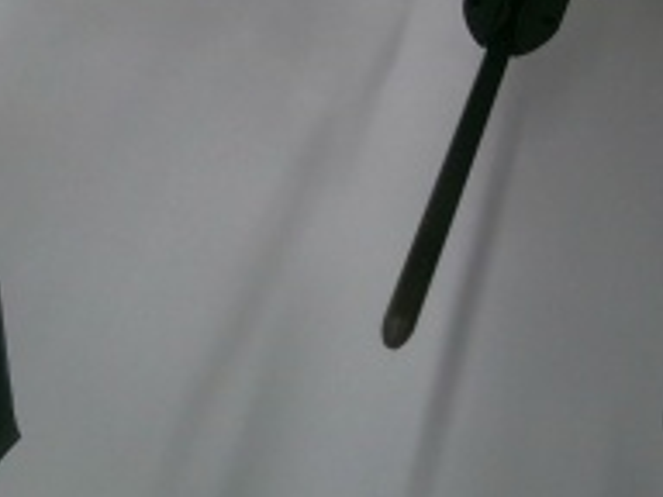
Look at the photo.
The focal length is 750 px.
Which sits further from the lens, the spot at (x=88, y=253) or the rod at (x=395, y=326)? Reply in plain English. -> The spot at (x=88, y=253) sits farther back.
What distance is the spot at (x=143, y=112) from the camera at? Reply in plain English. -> I'd say 9.1 in.
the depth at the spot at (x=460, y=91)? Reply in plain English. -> Close to 9.6 in.
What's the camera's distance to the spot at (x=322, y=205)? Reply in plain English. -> I'd estimate 8.7 in.
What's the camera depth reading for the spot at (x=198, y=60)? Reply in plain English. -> The spot at (x=198, y=60) sits about 9.5 in away.
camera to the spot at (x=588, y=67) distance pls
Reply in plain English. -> Somewhere near 10.0 in.
